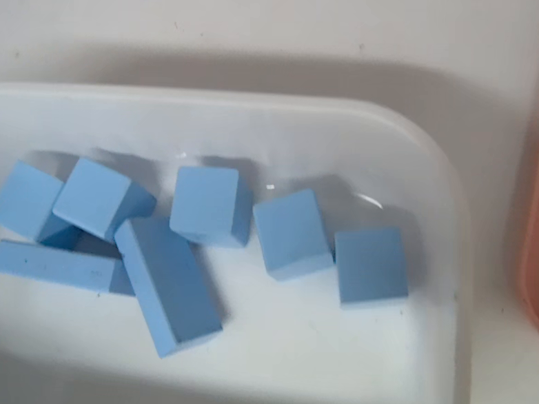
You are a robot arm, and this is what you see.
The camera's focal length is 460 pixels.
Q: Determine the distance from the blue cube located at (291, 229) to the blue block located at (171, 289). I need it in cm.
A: 6.1
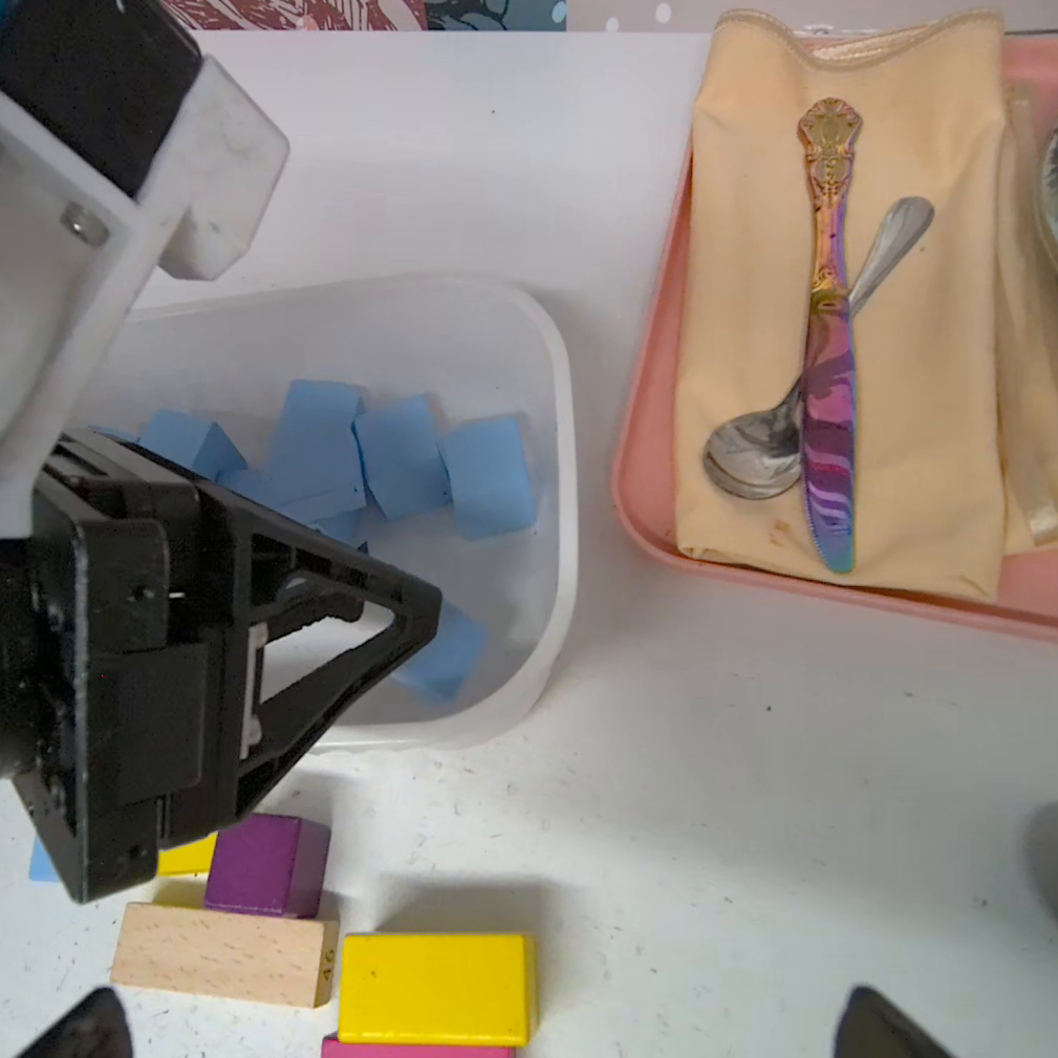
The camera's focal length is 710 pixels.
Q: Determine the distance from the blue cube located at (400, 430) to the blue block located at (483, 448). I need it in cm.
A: 3.5
